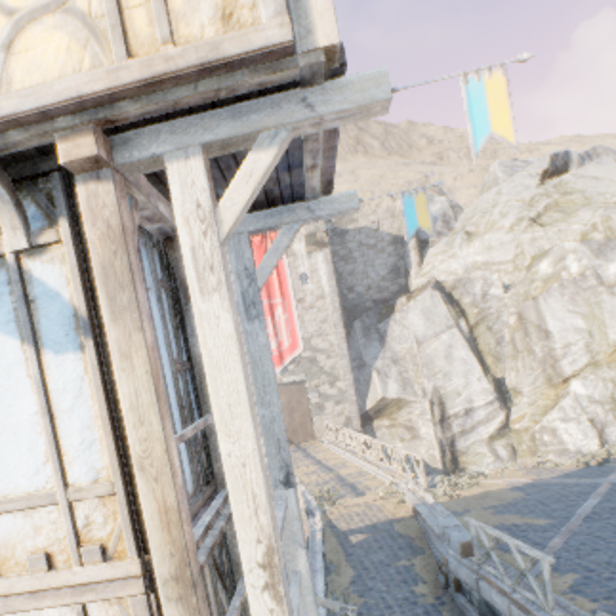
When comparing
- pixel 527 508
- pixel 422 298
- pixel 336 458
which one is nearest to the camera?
pixel 527 508

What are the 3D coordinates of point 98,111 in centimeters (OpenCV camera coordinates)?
(-127, -114, 380)

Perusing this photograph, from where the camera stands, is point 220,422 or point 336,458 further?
point 336,458

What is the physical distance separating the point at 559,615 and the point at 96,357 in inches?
380

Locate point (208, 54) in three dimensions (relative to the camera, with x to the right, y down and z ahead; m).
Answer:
(-0.57, -1.36, 3.65)

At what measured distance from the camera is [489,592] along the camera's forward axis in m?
12.1

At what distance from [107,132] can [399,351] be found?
124 ft

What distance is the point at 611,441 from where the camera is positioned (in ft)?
103

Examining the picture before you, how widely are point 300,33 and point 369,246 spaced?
132 ft

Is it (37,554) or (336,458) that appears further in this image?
(336,458)

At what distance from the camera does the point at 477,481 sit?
21190 mm

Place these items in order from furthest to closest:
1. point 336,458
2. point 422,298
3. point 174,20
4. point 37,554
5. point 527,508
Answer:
point 422,298
point 336,458
point 527,508
point 37,554
point 174,20

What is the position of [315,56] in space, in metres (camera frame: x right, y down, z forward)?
(0.01, -1.38, 3.81)

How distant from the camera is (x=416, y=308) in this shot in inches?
1635

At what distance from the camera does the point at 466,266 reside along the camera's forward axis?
138 ft

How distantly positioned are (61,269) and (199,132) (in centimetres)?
131

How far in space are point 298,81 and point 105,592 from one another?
11.9ft

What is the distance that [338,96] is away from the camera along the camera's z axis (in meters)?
4.10

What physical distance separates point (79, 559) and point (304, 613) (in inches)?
132

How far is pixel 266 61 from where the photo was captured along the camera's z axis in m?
3.79

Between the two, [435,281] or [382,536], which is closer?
[382,536]

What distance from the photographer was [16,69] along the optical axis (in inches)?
146

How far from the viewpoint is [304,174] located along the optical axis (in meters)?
5.99
